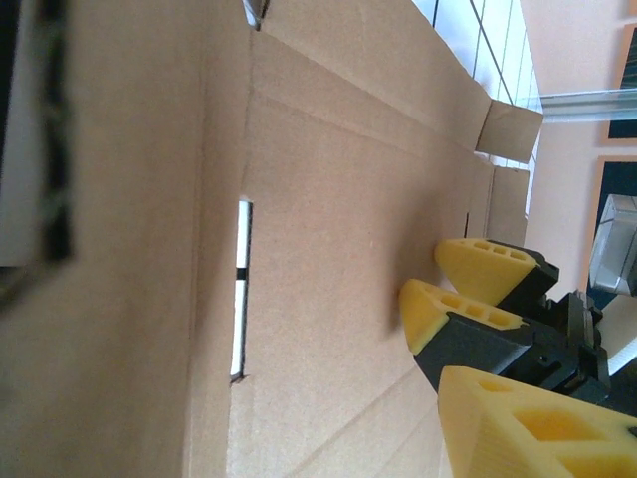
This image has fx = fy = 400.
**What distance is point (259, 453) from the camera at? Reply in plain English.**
Along the camera's viewing axis, point (259, 453) is 144 millimetres out.

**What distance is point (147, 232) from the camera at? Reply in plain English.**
Along the camera's viewing axis, point (147, 232) is 97 millimetres out.

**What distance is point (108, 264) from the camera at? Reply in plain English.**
Along the camera's viewing axis, point (108, 264) is 90 millimetres out.

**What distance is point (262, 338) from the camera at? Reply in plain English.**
Along the camera's viewing axis, point (262, 338) is 137 millimetres out.

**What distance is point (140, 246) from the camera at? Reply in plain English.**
Along the camera's viewing axis, point (140, 246) is 96 millimetres out.

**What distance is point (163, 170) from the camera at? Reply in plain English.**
Along the camera's viewing axis, point (163, 170) is 98 millimetres out.

